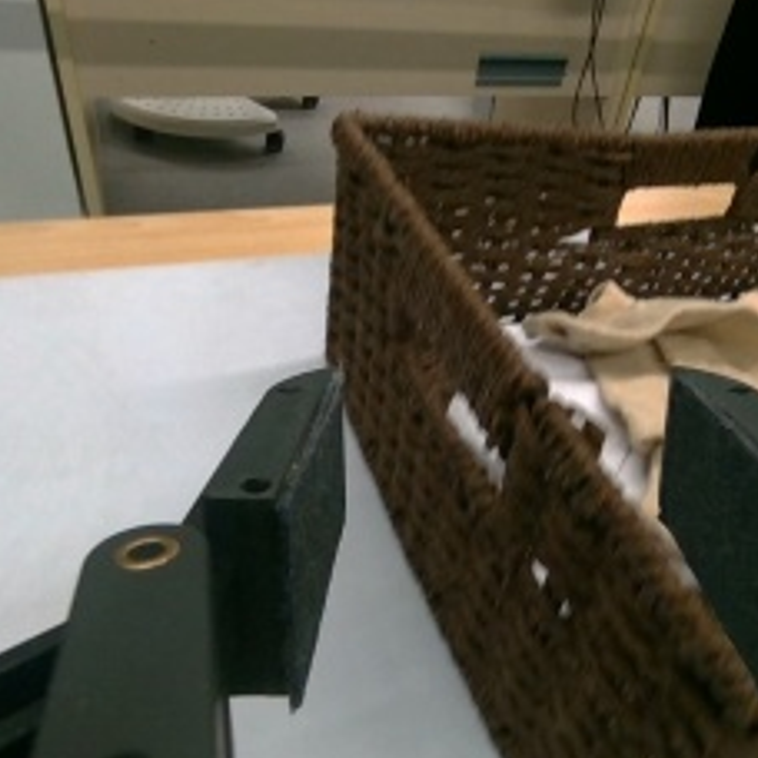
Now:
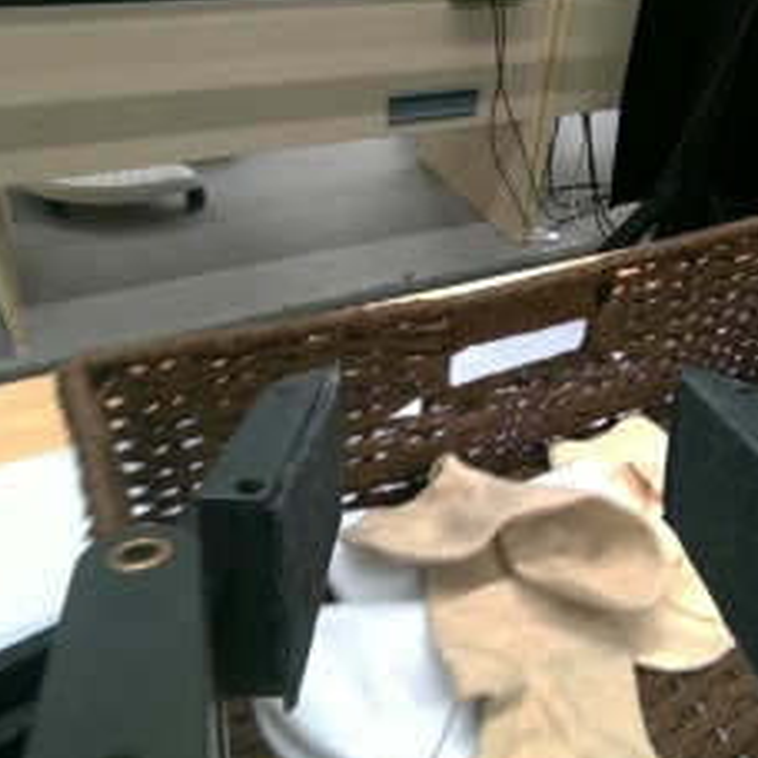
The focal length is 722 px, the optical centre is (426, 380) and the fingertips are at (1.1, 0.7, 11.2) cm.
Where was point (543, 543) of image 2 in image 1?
[698, 351]
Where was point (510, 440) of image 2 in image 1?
[652, 291]
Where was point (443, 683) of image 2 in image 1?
[619, 433]
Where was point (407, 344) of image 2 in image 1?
[594, 170]
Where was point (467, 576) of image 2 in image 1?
[631, 368]
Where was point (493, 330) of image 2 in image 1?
[662, 176]
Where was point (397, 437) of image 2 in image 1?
[566, 260]
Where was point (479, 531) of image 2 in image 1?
[651, 323]
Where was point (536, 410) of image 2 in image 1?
[681, 264]
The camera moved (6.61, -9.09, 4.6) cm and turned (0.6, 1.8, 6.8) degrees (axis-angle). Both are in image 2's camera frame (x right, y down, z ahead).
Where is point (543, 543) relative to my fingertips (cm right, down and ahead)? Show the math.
Match in image 1: (698, 351)
Lens distortion: small
Without the rotation = (698, 351) rotated by (-0.6, -1.8, -6.8) degrees = (667, 329)
Shift in y = 329 - 543 = -214 px
Pixels from centre = 329 - 380 = -51 px
Depth = (focal length × move down - pixels from centre × move ahead) / shift = (722 × (-9.09) - (-51) × 4.6) / (-214) = (-6562.98 - (-234.6)) / (-214) = -6328.38 / (-214) = 29.6 cm
Right of the camera = (x - centre x) × depth / focal length = (543 - 426) × 29.6 / 722 = 4.8 cm
Down from the camera = (y - centre y) × depth / focal length = (543 - 380) × 29.6 / 722 = 6.7 cm
From the fingertips = (right, down, depth) - fingertips = (4.8, 6.7, 29.6) - (1.1, 0.7, 11.2) = (3.7, 6.0, 18.4) cm
Would closing now pinch that exact spot? no
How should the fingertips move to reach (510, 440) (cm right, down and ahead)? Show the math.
Match in image 1: (652, 291)
Lens distortion: small
Without the rotation = (652, 291) rotated by (-0.6, -1.8, -6.8) degrees = (616, 275)
Shift in y = 275 - 440 = -165 px
Pixels from centre = 275 - 380 = -105 px
Depth = (focal length × move down - pixels from centre × move ahead) / shift = (722 × (-9.09) - (-105) × 4.6) / (-165) = (-6562.98 - (-483)) / (-165) = -6079.98 / (-165) = 36.8 cm
Right of the camera = (x - centre x) × depth / focal length = (510 - 426) × 36.8 / 722 = 4.3 cm
Down from the camera = (y - centre y) × depth / focal length = (440 - 380) × 36.8 / 722 = 3.1 cm
From the fingertips = (right, down, depth) - fingertips = (4.3, 3.1, 36.8) - (1.1, 0.7, 11.2) = (3.2, 2.4, 25.6) cm
Would closing now pinch that exact spot? no
